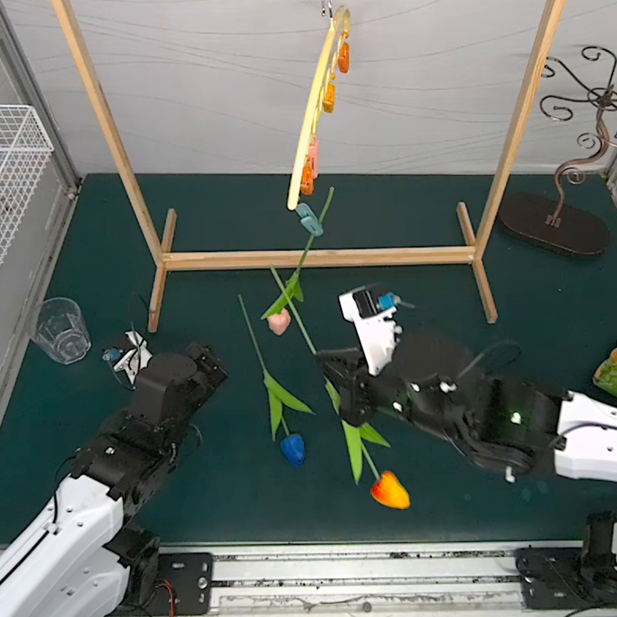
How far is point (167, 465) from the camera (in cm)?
63.0
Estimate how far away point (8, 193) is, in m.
0.713
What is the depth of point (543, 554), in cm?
77.3
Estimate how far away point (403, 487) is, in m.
0.673
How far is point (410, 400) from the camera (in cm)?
53.9
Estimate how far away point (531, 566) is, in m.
0.762
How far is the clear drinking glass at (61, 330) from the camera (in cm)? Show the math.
Actual size: about 11.2 cm
Endpoints: (61, 296), (61, 364)
Size in pixels = 364 - 296 = 68 px
Focal length: about 570 px
Distance from the camera = focal length * actual size / size in pixels = 570 * 11.2 / 68 = 93.9 cm
